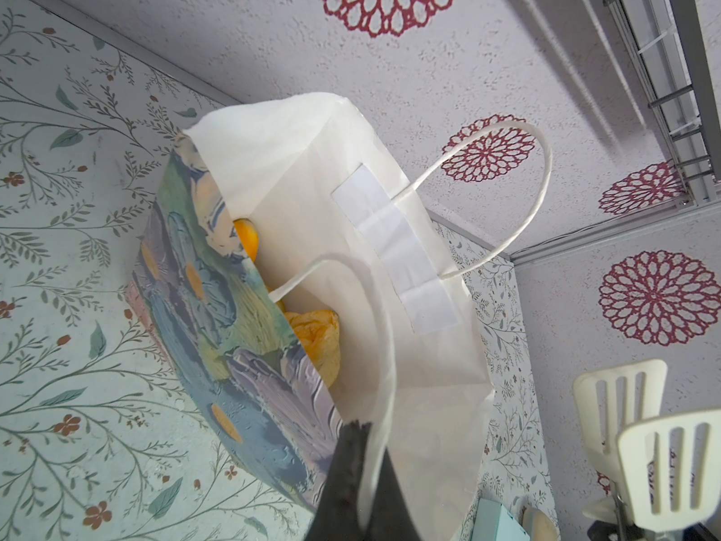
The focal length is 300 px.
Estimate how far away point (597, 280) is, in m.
0.806
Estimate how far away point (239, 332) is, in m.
0.147
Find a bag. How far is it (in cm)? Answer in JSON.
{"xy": [290, 163], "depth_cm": 23.5}
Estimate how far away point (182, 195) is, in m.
0.136
